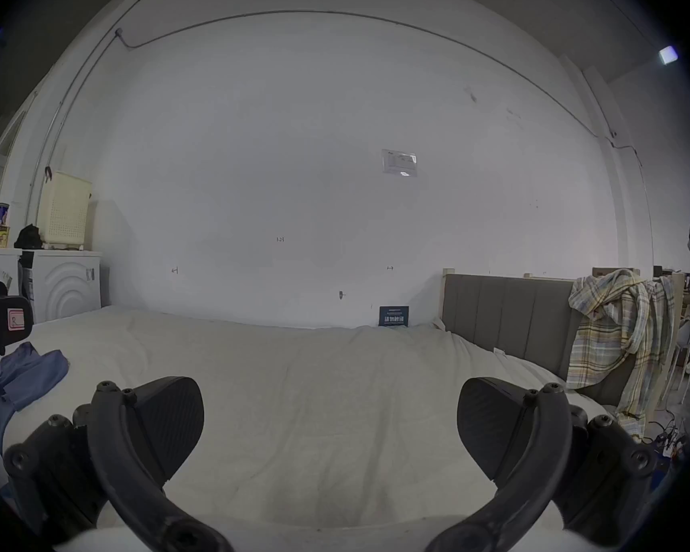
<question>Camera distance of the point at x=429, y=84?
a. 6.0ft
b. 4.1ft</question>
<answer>b</answer>
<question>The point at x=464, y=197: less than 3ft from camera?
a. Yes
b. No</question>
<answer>b</answer>
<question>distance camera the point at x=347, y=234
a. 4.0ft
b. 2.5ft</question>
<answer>a</answer>
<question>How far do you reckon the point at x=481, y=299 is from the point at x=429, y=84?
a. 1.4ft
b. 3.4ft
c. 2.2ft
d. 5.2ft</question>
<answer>d</answer>
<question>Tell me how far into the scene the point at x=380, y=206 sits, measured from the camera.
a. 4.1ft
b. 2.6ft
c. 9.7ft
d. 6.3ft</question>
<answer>a</answer>
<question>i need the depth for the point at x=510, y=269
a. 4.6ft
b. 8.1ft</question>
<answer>a</answer>
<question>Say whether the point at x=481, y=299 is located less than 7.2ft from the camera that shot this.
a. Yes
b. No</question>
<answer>a</answer>
